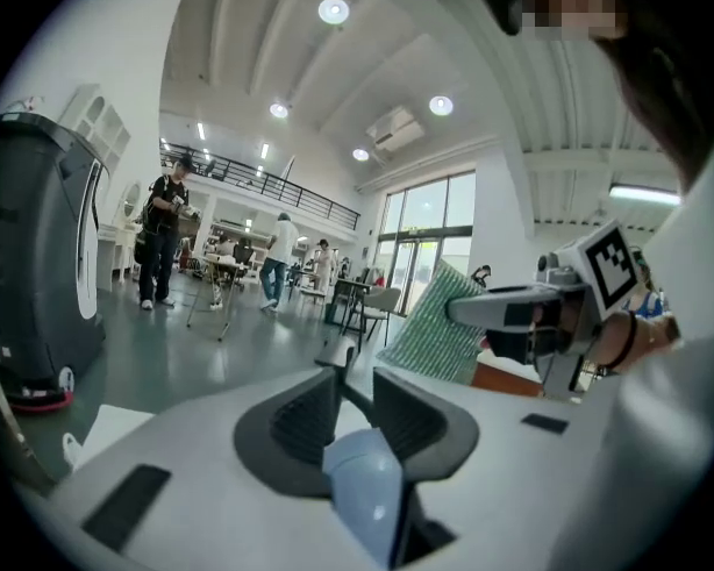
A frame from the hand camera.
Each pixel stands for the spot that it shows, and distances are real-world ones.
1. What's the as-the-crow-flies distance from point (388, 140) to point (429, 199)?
2.05m.
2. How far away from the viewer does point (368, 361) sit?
1.65m.
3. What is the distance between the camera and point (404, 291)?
4.74m.
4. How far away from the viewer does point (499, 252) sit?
2.73m.
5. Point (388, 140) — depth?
3.98m.
